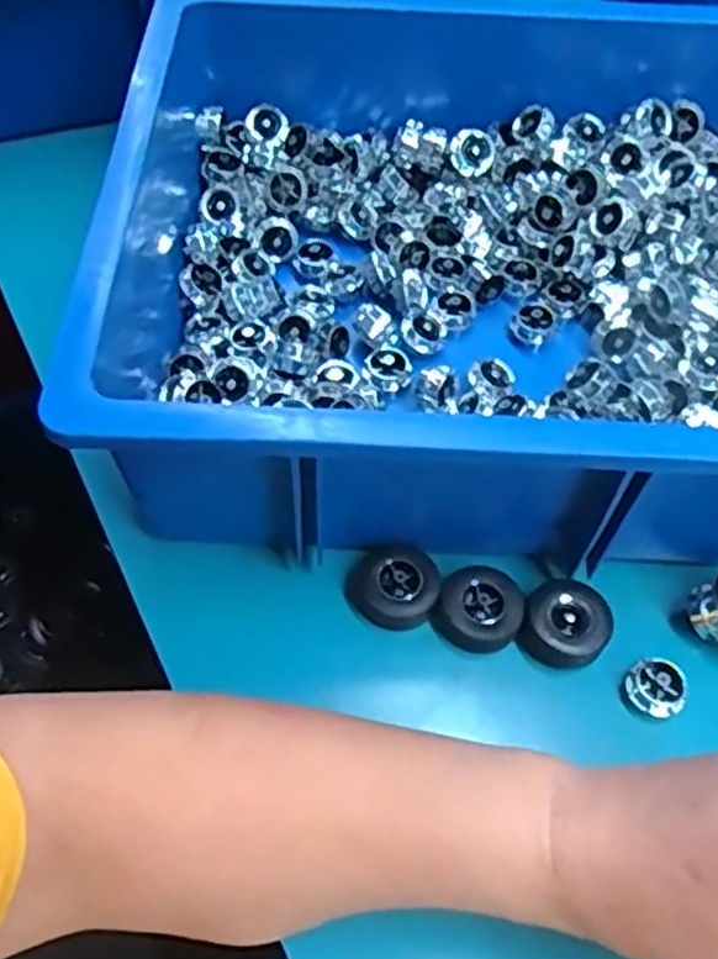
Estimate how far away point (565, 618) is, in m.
0.369
